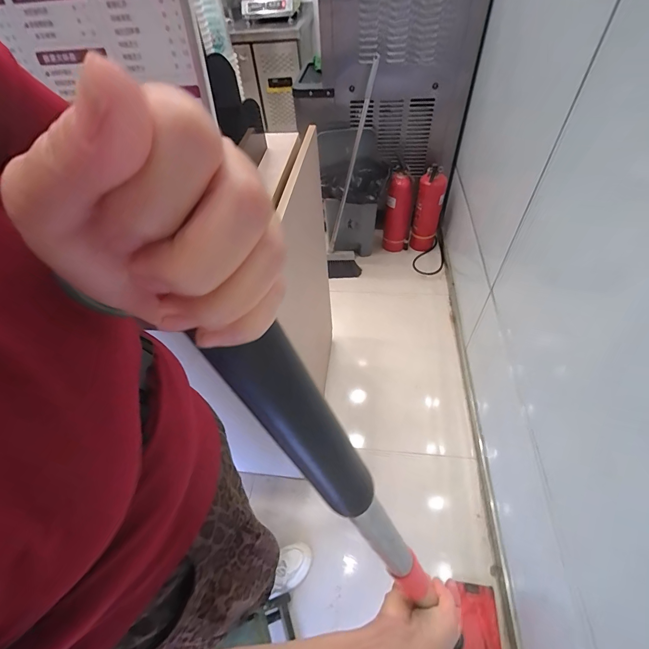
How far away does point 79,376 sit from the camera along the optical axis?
186 millimetres

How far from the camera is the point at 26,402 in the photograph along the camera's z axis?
157 mm

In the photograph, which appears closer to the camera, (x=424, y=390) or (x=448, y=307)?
(x=424, y=390)

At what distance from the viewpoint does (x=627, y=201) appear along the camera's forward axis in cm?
121.6

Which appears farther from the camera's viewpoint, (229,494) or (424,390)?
(424,390)

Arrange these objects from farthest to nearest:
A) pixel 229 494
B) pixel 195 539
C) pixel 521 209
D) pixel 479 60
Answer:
pixel 521 209 → pixel 479 60 → pixel 229 494 → pixel 195 539

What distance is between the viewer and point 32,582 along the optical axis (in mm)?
148

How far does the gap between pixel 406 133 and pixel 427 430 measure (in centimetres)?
123.2

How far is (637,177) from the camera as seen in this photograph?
3.646ft

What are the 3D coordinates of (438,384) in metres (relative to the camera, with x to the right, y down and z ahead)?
(0.433, 0.228, 1.278)

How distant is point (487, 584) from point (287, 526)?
0.58 meters

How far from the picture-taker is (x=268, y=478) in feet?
3.75

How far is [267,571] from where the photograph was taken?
2.058 feet

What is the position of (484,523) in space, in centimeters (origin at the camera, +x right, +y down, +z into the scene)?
(47.2, 58.8, 99.1)

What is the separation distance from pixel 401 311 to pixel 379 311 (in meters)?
0.10

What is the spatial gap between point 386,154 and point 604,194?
87.3cm

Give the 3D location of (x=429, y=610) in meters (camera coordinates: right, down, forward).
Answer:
(0.105, 0.288, 0.338)

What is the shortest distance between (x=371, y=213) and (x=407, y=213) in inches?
9.10

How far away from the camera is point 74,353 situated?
0.602 feet

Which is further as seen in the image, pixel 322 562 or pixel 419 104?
pixel 419 104

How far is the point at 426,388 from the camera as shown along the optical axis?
4.284 ft

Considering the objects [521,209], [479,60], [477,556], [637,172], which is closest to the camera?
[477,556]

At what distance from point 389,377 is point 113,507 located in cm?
125.1
